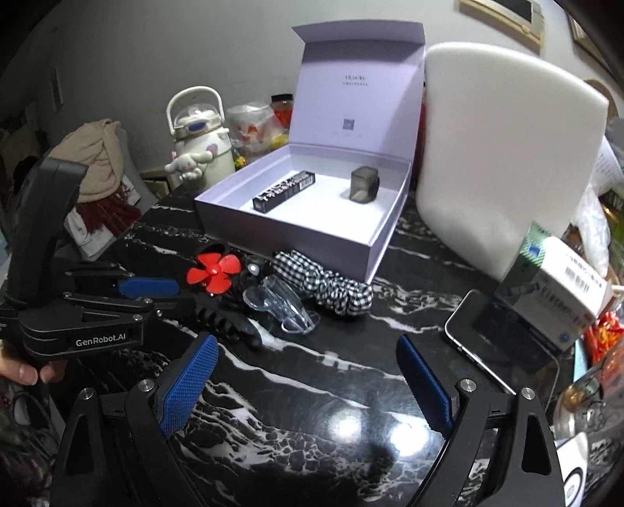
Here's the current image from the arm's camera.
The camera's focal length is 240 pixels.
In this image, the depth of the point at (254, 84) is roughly 20.6 inches.
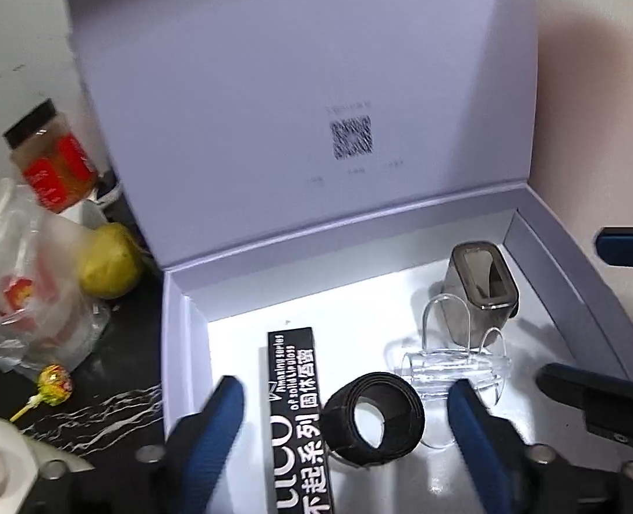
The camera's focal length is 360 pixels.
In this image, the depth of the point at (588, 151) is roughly 5.7 inches.
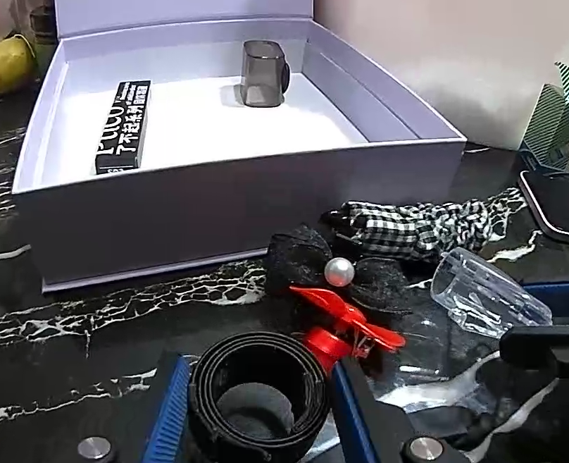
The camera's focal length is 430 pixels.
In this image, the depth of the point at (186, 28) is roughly 12.8 inches.
